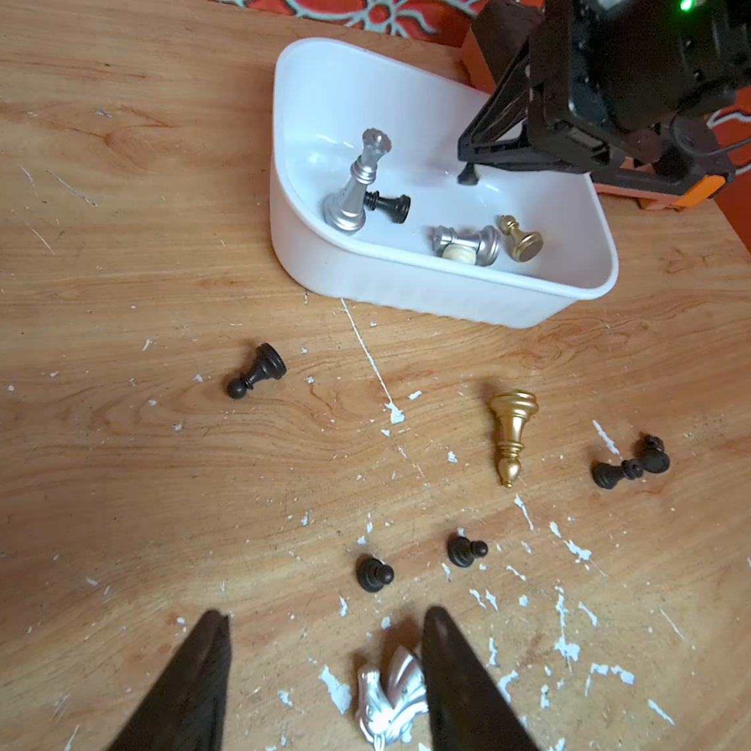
jaw tips to the silver rook at (467, 241) forward along the gripper's axis: 276 millimeters.
TCP correction for the silver knight at (382, 715): Right by 27 millimeters, then down by 129 millimeters.
claw tip to the fallen gold bishop at (511, 436) distance: 222 millimeters.
wrist cam up-down from the tool axis to the silver rook at (467, 241): Up by 26 millimeters.
lateral correction for the silver rook at (467, 241): Right.
